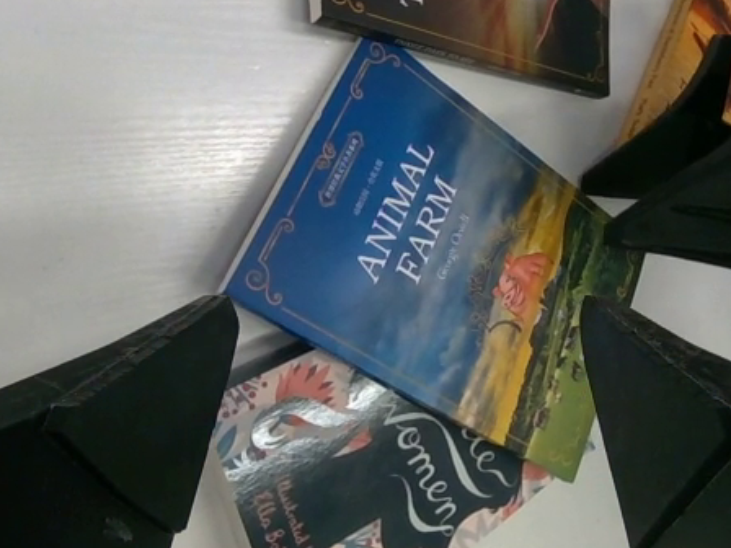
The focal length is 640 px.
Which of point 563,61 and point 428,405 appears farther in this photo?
point 563,61

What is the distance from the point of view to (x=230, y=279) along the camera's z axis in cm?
24.7

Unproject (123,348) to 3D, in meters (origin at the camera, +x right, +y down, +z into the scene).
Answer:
(-0.041, 0.012, 0.114)

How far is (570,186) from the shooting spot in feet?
1.12

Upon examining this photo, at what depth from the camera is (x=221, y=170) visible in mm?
266

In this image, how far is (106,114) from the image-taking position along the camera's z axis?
0.24m

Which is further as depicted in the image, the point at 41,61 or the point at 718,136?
the point at 718,136

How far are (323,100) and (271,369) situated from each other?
0.384 ft

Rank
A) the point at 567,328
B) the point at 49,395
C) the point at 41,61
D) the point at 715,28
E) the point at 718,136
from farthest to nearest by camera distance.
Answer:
the point at 715,28 > the point at 718,136 > the point at 567,328 > the point at 41,61 > the point at 49,395

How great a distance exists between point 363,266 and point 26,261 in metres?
0.12

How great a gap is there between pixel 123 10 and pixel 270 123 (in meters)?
0.07

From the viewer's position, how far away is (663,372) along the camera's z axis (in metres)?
0.10

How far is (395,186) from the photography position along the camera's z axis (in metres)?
0.29

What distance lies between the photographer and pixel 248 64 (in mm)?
269

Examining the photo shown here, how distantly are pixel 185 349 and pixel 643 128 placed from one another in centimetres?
35.5

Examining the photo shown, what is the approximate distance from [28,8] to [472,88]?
0.669 ft

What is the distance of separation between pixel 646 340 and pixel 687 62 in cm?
38.2

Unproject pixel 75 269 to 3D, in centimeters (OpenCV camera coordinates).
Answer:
(-10.4, -0.2, 24.1)

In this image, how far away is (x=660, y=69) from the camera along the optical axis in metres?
0.40

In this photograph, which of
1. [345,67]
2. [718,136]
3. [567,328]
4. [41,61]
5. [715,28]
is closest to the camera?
[41,61]

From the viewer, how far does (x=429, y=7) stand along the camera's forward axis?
0.983 feet

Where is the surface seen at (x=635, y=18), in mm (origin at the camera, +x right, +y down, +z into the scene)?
(182, -173, 406)

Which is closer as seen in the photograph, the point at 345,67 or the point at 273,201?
the point at 273,201
